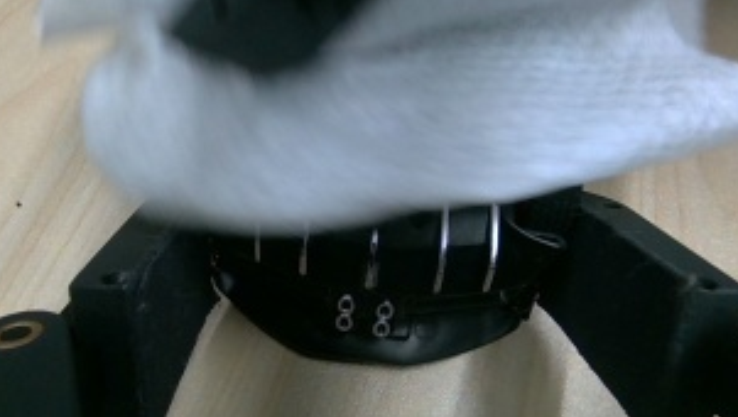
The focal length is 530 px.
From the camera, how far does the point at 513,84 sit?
66 millimetres

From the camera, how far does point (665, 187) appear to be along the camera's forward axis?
0.423ft

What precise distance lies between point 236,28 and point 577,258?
0.203 feet

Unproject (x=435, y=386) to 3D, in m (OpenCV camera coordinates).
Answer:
(0.012, 0.034, 0.104)

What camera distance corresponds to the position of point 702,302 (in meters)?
0.065

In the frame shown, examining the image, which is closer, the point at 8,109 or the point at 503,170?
the point at 503,170

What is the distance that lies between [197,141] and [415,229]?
1.37 inches

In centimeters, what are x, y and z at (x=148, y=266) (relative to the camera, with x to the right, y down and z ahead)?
(-2.8, 0.7, 6.6)

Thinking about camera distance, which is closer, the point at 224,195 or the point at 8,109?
the point at 224,195

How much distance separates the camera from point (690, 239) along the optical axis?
4.85 inches

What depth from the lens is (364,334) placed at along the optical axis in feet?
0.298

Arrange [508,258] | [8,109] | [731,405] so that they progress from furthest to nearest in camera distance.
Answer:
1. [8,109]
2. [508,258]
3. [731,405]

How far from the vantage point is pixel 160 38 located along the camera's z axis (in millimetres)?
73

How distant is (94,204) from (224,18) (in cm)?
7.2

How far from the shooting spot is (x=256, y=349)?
10.5 cm

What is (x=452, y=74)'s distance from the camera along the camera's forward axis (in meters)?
0.067

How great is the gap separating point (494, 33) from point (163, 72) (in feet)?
0.148

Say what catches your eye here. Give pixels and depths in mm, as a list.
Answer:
- wipe (474, 101): 67 mm
